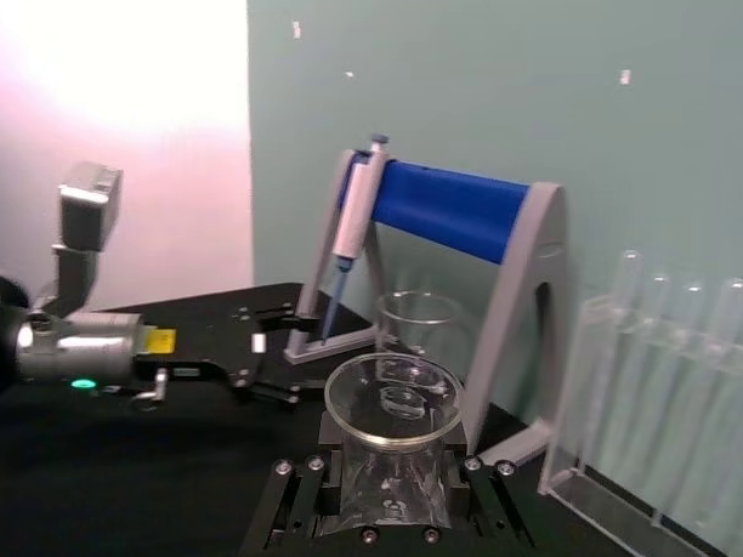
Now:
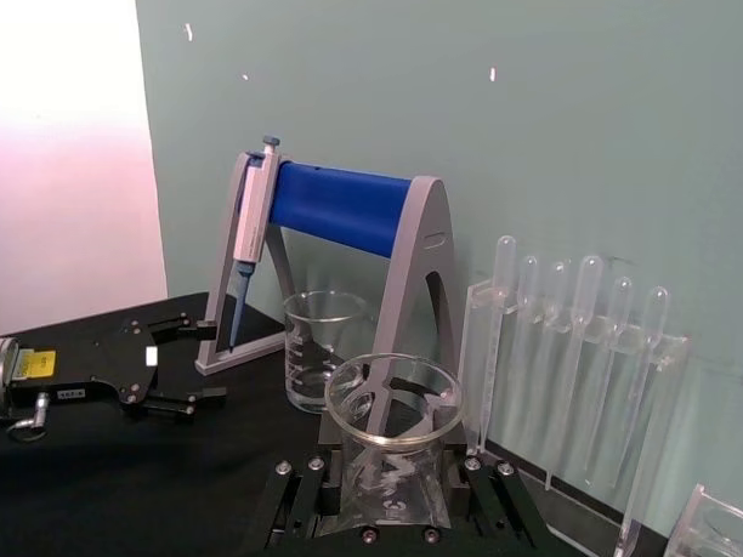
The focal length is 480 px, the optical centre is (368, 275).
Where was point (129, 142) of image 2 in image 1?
[231, 135]
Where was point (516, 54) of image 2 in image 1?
[656, 55]
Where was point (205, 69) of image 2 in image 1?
[310, 66]
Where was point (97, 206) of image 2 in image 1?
[198, 194]
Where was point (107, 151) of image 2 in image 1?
[211, 142]
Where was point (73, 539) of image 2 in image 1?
[177, 508]
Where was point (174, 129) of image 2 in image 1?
[274, 123]
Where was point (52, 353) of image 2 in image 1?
[172, 332]
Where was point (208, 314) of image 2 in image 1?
[301, 306]
